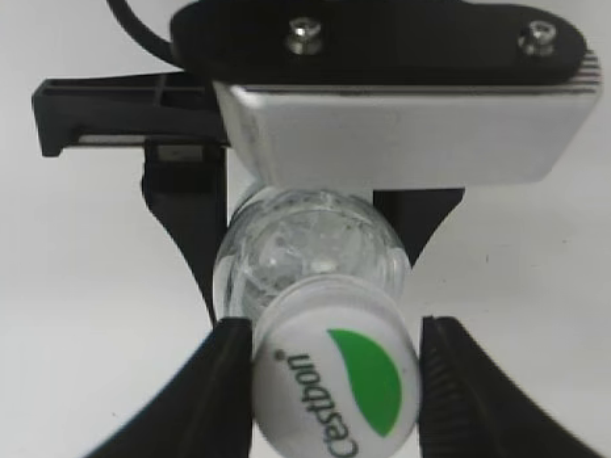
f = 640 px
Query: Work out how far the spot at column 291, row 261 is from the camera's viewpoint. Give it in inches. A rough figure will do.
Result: 7 in.
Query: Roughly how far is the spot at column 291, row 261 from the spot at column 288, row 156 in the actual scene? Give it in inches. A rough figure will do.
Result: 2 in.
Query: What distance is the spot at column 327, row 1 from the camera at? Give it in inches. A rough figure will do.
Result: 5 in.
